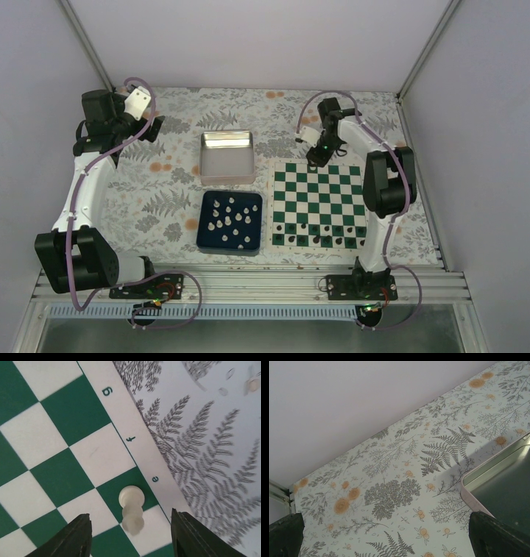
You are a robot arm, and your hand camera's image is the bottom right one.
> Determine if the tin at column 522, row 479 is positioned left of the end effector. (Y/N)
N.
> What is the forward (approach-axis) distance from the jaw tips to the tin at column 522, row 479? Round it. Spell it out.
Twenty-one centimetres.
